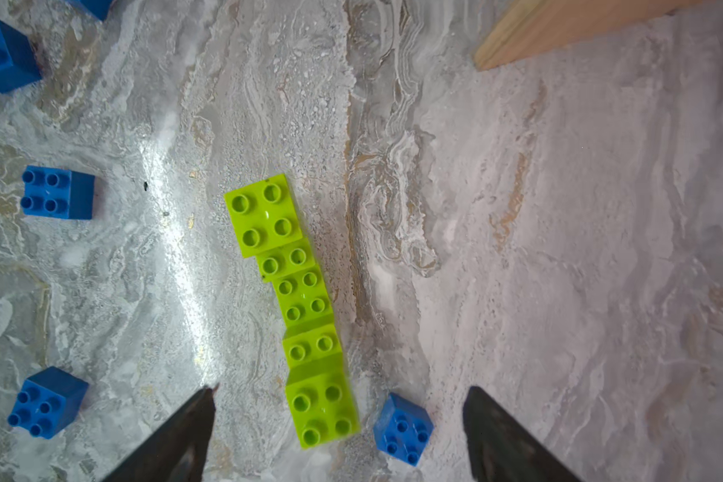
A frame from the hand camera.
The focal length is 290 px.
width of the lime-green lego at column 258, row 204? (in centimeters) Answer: Somewhere near 3.1 cm.
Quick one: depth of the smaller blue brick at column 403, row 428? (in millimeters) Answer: 205 mm, roughly.
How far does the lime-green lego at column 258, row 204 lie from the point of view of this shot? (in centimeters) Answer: The lime-green lego at column 258, row 204 sits about 14.1 cm away.
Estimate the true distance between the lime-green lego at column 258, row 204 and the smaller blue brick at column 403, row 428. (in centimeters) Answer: My estimate is 17.8 cm.
